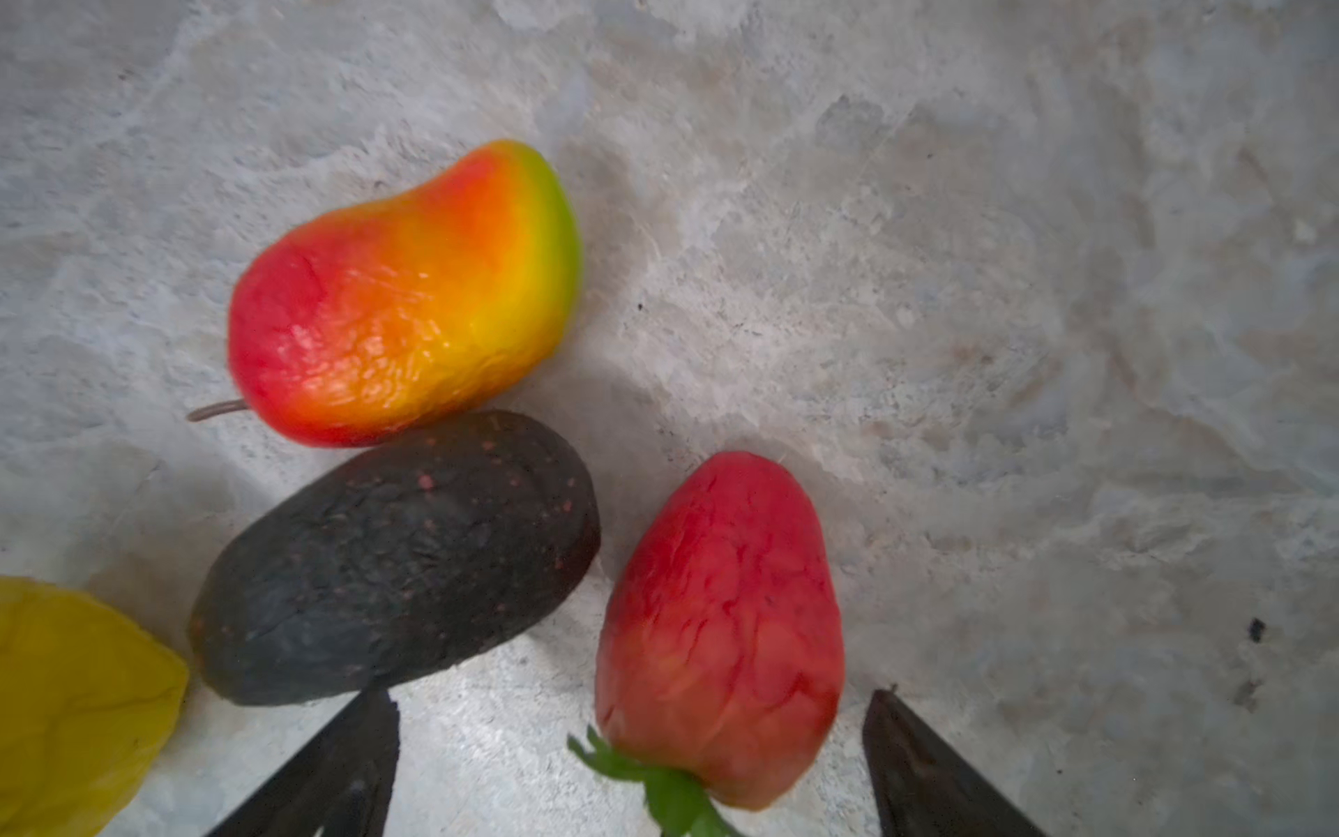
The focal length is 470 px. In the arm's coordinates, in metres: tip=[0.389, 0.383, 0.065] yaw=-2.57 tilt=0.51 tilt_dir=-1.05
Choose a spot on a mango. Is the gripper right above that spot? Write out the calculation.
Mango: pixel (405, 297)
Going straight down, the gripper lands at: (645, 701)
Gap right in the image: about -0.053 m
Gap up in the image: about 0.080 m
Image right, in the arm's axes = (cos(yaw), sin(yaw)) = (cos(-2.57), sin(-2.57)) = (-0.841, -0.541)
Image up, in the arm's axes = (-sin(yaw), cos(yaw)) = (0.541, -0.841)
Move = gap right * image right + gap up * image up = -0.053 * (-0.841, -0.541) + 0.080 * (0.541, -0.841) = (0.088, -0.039) m
Target = tip + move = (0.389, 0.383) + (0.088, -0.039) = (0.477, 0.344) m
Distance to move = sqrt(0.088^2 + (-0.039)^2) = 0.096 m
Lined up (within 0.02 m)? 0.096 >= 0.02, so no
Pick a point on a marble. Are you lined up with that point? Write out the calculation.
Marble: pixel (1015, 290)
Going straight down, the gripper lands at: (645, 701)
Gap right in the image: about 0.108 m
Gap up in the image: about 0.092 m
Image right, in the arm's axes = (cos(yaw), sin(yaw)) = (cos(-2.57), sin(-2.57)) = (-0.841, -0.541)
Image up, in the arm's axes = (-sin(yaw), cos(yaw)) = (0.541, -0.841)
Move = gap right * image right + gap up * image up = 0.108 * (-0.841, -0.541) + 0.092 * (0.541, -0.841) = (-0.041, -0.136) m
Target = tip + move = (0.389, 0.383) + (-0.041, -0.136) = (0.348, 0.247) m
Distance to move = sqrt((-0.041)^2 + (-0.136)^2) = 0.142 m
Lined up (within 0.02 m)? 0.142 >= 0.02, so no
